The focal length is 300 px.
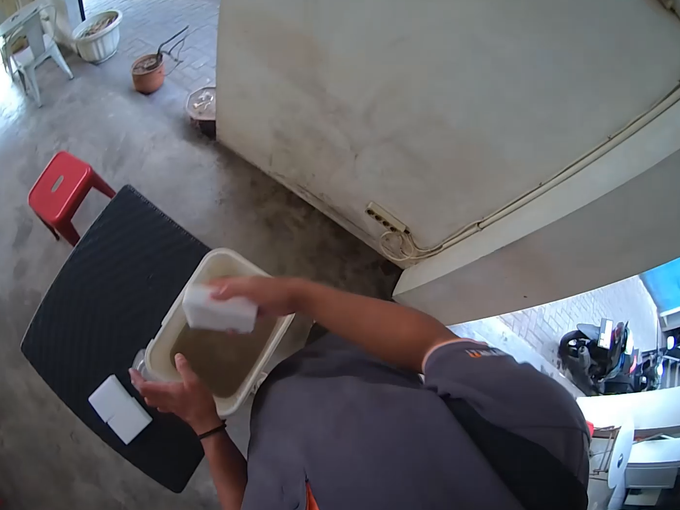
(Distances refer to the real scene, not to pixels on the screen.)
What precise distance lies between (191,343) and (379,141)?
917 millimetres

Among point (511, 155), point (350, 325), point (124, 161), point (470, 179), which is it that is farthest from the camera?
point (124, 161)

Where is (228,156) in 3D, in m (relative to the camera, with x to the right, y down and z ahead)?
(-0.671, -0.593, 1.669)

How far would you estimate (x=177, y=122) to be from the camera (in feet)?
5.284

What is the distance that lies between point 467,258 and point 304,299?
2.854 ft

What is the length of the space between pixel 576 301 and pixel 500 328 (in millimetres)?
1945

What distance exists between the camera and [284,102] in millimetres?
1123

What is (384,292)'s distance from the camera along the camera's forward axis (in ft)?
5.414

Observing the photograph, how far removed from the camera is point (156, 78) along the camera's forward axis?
57.46 inches

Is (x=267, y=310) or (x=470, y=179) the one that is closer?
(x=267, y=310)

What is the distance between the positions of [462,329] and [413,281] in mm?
592

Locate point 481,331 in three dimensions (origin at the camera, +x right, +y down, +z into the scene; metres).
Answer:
(1.023, 0.551, 1.961)

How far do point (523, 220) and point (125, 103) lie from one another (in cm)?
248.7

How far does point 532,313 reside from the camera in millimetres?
2484

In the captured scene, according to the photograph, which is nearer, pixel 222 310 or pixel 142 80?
pixel 222 310

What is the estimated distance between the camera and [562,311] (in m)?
2.745

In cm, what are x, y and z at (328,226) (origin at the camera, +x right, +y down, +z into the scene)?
(-6.4, -16.2, 171.2)

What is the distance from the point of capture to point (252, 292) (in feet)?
1.235

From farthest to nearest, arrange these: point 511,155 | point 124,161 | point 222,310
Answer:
point 124,161, point 511,155, point 222,310

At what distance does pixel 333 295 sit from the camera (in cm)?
40.5

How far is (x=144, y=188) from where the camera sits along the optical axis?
4.620 ft

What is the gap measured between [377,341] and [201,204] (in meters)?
1.406

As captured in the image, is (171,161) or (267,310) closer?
(267,310)
